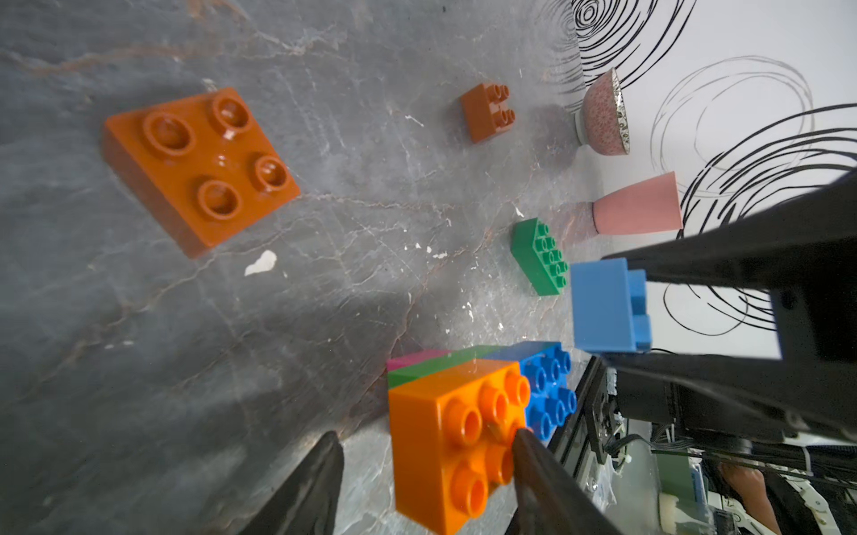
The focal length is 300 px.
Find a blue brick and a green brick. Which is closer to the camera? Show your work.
Blue brick: pixel (608, 288), depth ≈ 11.1 cm
Green brick: pixel (537, 253), depth ≈ 24.0 cm
Depths: 11.1 < 24.0
Answer: blue brick
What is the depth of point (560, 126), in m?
0.40
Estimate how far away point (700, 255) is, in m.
0.11
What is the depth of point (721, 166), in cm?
50.3
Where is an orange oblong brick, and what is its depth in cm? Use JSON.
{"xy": [456, 417], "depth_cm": 7.7}
